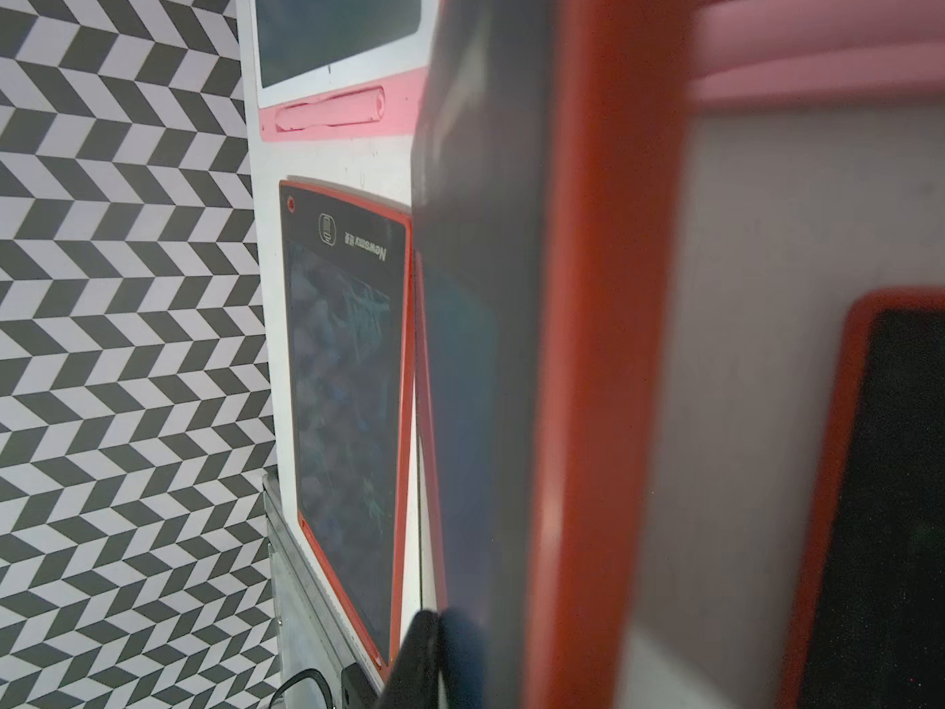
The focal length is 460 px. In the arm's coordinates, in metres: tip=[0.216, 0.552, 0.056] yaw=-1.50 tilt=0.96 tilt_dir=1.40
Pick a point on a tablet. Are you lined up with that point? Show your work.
Tablet: at (343, 236)
Spot straight below the gripper: (574, 539)
Error right in the image ≈ -0.120 m
Error up in the image ≈ 0.069 m
Image right, in the arm's axes = (cos(yaw), sin(yaw)) = (cos(-1.50), sin(-1.50)) = (0.071, -0.997)
Image up, in the arm's axes = (-sin(yaw), cos(yaw)) = (0.997, 0.071)
Move = error right × image right + error up × image up = -0.120 × (0.071, -0.997) + 0.069 × (0.997, 0.071) = (0.060, 0.125) m
Target = tip + move = (0.216, 0.552) + (0.060, 0.125) = (0.276, 0.677) m
Distance to move = √(0.060² + 0.125²) = 0.139 m
Lined up (within 0.02 m)? 0.139 ≥ 0.02, so no
